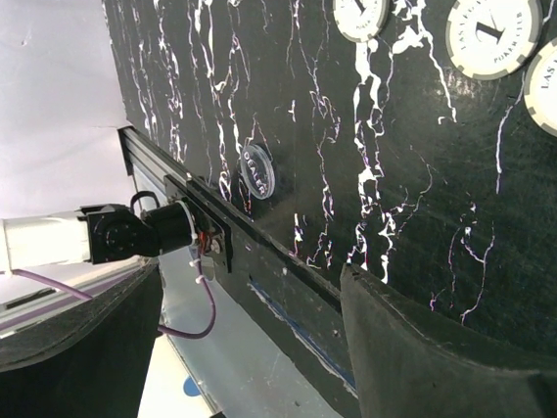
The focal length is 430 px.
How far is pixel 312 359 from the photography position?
41.3 cm

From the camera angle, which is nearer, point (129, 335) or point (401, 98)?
point (129, 335)

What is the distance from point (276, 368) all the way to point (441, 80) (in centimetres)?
39.6

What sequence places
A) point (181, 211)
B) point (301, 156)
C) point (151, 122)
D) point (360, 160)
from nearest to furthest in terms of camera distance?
point (360, 160), point (301, 156), point (181, 211), point (151, 122)

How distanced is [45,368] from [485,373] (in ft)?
0.212

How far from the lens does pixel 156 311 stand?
13.5 cm

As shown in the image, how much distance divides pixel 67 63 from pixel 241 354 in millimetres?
545

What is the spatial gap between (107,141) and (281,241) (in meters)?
0.527

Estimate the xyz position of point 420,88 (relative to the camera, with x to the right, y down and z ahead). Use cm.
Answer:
(7.1, -6.1, 21.9)

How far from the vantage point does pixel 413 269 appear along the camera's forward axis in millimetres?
263

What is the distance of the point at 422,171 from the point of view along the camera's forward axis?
0.769 feet

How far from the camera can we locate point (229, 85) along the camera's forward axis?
0.388 meters

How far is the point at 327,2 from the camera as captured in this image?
0.254m

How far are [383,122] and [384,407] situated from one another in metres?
0.180

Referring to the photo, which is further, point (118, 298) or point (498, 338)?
point (498, 338)

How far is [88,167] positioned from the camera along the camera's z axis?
782 mm

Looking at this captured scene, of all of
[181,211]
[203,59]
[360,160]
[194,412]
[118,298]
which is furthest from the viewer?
[194,412]

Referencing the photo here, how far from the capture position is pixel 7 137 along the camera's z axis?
2.235ft

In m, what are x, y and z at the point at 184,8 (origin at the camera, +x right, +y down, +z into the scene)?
(-0.093, -0.198, 0.415)

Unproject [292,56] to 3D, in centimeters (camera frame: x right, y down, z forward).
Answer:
(0.9, -10.6, 29.8)

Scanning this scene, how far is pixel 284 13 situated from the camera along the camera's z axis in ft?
0.951

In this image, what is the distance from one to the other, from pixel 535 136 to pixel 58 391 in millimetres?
191

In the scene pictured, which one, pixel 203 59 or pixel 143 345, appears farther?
pixel 203 59
